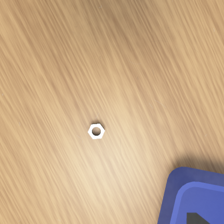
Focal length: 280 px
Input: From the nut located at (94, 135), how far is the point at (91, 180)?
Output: 66 mm
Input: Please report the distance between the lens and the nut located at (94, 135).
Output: 371 mm
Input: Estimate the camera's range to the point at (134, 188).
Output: 389 mm
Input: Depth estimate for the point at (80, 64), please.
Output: 371 mm
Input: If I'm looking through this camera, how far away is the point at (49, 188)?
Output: 390 mm
